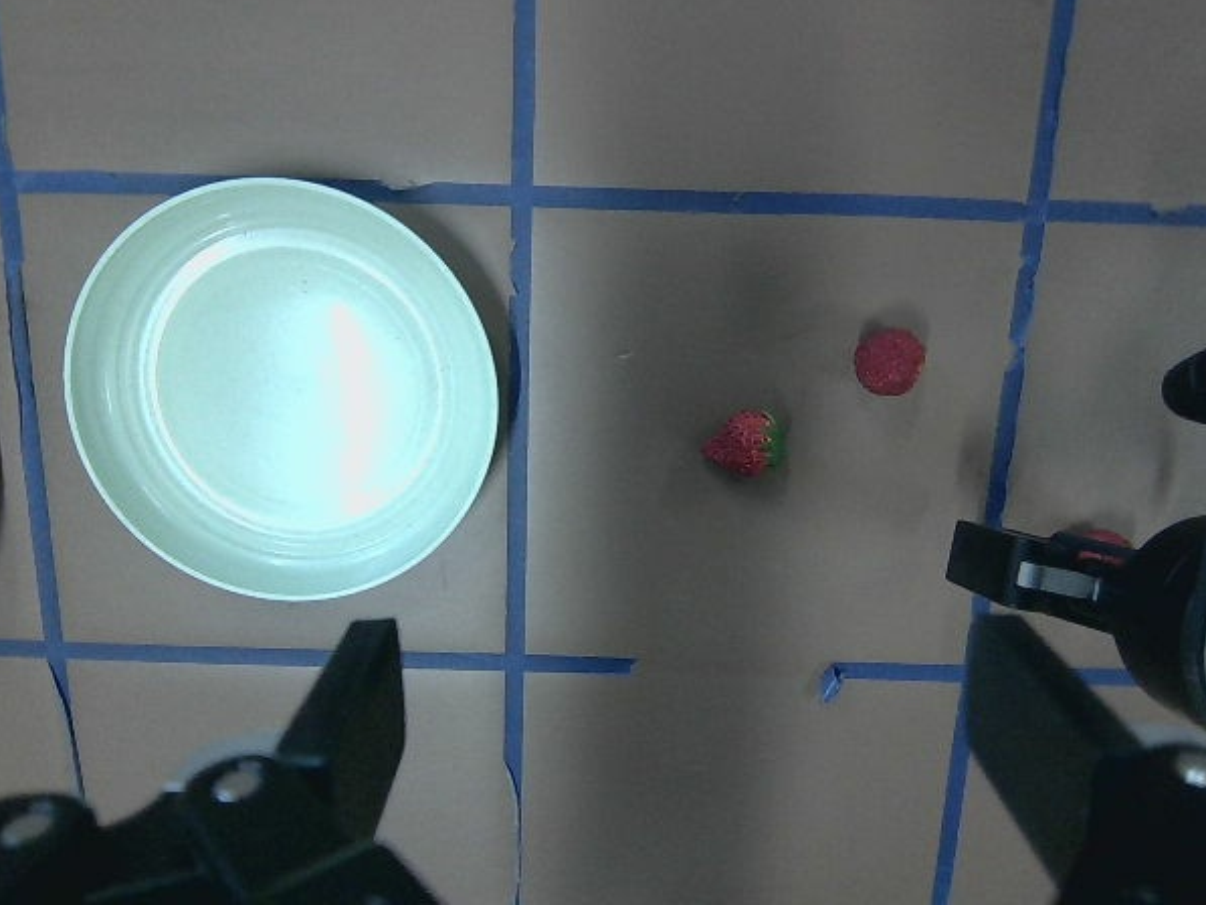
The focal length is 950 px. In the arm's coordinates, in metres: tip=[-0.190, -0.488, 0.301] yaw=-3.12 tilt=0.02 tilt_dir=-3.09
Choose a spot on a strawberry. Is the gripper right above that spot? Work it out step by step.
Strawberry: at (748, 449)
Spot straight below the gripper: (637, 369)
Gap right in the picture ≈ 0.048 m
Gap up in the picture ≈ -0.033 m
Picture right, in the arm's axes = (cos(yaw), sin(yaw)) = (cos(-3.12), sin(-3.12)) = (-1.000, -0.022)
Picture up, in the arm's axes = (-sin(yaw), cos(yaw)) = (0.022, -1.000)
Move = gap right × picture right + gap up × picture up = 0.048 × (-1.000, -0.022) + (-0.033) × (0.022, -1.000) = (-0.049, 0.032) m
New position = tip + move = (-0.190, -0.488) + (-0.049, 0.032) = (-0.239, -0.456) m
Length of the move = √((-0.049)² + 0.032²) = 0.059 m
Lined up (within 0.02 m)? 0.059 ≥ 0.02, so no
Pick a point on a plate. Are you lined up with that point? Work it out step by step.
Plate: at (281, 390)
Spot straight below the gripper: (637, 369)
Gap right in the picture ≈ -0.168 m
Gap up in the picture ≈ -0.005 m
Picture right, in the arm's axes = (cos(yaw), sin(yaw)) = (cos(-3.12), sin(-3.12)) = (-1.000, -0.022)
Picture up, in the arm's axes = (-sin(yaw), cos(yaw)) = (0.022, -1.000)
Move = gap right × picture right + gap up × picture up = -0.168 × (-1.000, -0.022) + (-0.005) × (0.022, -1.000) = (0.168, 0.009) m
New position = tip + move = (-0.190, -0.488) + (0.168, 0.009) = (-0.022, -0.479) m
Length of the move = √(0.168² + 0.009²) = 0.168 m
Lined up (within 0.02 m)? 0.168 ≥ 0.02, so no
